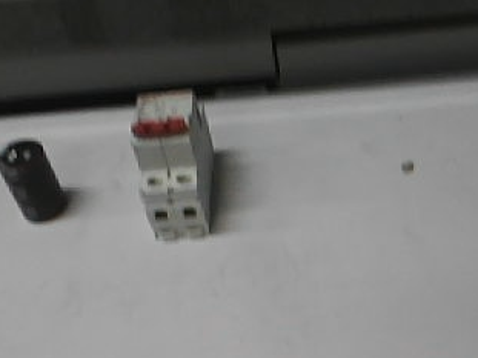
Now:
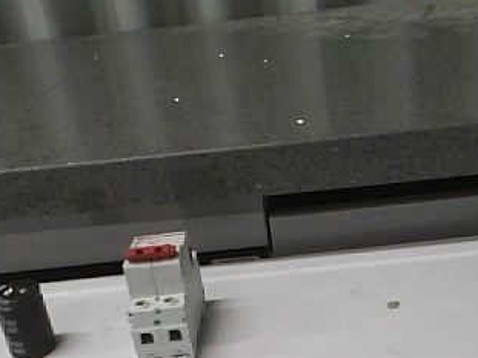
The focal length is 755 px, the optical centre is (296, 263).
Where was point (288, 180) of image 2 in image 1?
[300, 16]
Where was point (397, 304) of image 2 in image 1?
[412, 166]
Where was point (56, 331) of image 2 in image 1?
[64, 186]
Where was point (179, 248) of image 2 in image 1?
[187, 120]
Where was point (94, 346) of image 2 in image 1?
[106, 206]
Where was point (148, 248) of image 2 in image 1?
[155, 122]
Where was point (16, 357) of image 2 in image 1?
[28, 218]
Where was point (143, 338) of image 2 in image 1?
[157, 215]
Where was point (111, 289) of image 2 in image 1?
[114, 129]
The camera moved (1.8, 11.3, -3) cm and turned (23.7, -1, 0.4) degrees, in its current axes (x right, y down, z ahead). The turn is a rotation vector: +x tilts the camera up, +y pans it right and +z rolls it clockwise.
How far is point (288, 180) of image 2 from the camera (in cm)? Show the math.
Same point in image 1: (300, 16)
Lens distortion: small
Without the rotation = (300, 16) rotated by (-23.7, 1, -0.4) degrees = (312, 337)
Parallax in y = 337 − 180 = 157 px
Pixels from centre = 337 − 263 = 74 px
Depth = (focal length × move down − pixels from centre × move ahead) / parallax = (755 × 11.3 − 74 × (-3)) / 157 = (8531.5 − (-222)) / 157 = 8753.5 / 157 = 55.8 cm
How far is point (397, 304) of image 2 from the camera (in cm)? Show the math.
Same point in image 1: (412, 166)
Lens distortion: small
Without the rotation = (412, 166) rotated by (-23.7, 1, -0.4) degrees = (430, 484)
Parallax in y = 484 − 304 = 180 px
Pixels from centre = 484 − 263 = 221 px
Depth = (focal length × move down − pixels from centre × move ahead) / parallax = (755 × 11.3 − 221 × (-3)) / 180 = (8531.5 − (-663)) / 180 = 9194.5 / 180 = 51.1 cm
